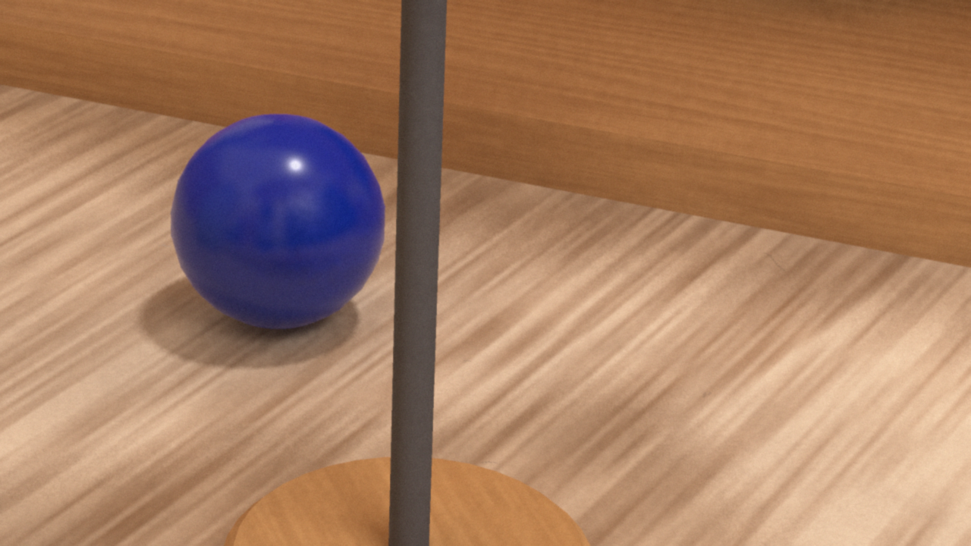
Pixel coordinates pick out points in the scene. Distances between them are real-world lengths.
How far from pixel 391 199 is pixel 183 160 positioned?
4.8 cm

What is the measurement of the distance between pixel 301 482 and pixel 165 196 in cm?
12.6

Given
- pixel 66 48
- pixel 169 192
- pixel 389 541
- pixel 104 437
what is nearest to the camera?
pixel 389 541

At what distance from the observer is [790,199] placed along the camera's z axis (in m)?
0.513

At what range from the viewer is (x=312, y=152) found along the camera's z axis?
0.454 meters

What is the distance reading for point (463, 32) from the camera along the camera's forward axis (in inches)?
22.28

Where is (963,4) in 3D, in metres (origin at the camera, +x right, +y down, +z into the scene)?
(0.113, -0.063, 0.593)

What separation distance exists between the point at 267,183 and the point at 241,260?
14 millimetres

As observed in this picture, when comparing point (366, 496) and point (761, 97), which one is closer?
point (366, 496)

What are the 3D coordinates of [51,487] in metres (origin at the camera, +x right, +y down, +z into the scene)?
(-0.072, 0.036, 0.421)

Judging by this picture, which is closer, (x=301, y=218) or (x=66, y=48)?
(x=301, y=218)

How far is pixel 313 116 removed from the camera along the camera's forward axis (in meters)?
0.544

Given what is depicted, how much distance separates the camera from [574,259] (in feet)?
1.648

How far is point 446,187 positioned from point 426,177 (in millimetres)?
168

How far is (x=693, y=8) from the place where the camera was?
584 mm

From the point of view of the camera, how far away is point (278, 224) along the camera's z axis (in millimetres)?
448

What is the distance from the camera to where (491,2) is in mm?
583
